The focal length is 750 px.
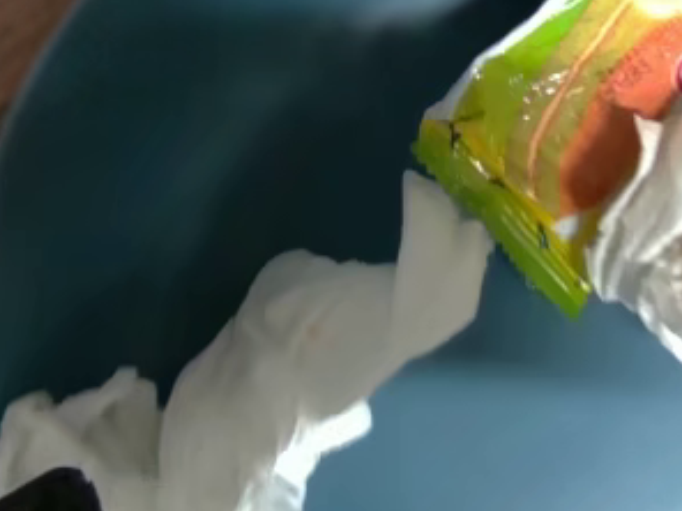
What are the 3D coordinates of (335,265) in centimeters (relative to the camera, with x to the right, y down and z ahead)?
(-0.1, 0.2, 15.8)

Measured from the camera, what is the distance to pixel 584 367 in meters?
0.169

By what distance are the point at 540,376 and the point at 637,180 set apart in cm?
5.2

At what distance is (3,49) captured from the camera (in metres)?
0.201

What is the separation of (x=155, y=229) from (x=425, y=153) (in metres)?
0.062

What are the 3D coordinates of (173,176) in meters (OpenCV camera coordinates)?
(-0.036, -0.018, 0.169)

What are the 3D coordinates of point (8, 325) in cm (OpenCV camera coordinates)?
(-6.1, 1.3, 14.5)

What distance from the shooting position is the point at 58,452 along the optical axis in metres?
0.139

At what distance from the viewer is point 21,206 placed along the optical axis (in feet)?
0.474

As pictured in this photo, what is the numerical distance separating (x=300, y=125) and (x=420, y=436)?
0.078 metres

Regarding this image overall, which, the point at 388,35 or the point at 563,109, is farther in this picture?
the point at 388,35

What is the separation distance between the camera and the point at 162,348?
172 millimetres

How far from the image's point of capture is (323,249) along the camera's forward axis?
0.179 meters

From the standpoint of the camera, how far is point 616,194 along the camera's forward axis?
0.492ft

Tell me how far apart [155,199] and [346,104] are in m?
0.048

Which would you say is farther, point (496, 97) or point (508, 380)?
point (508, 380)

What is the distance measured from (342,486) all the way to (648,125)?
10.5 cm

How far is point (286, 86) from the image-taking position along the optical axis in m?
0.174

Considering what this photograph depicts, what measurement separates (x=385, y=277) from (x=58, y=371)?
67mm

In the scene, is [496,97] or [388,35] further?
[388,35]

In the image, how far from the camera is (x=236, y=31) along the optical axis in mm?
160
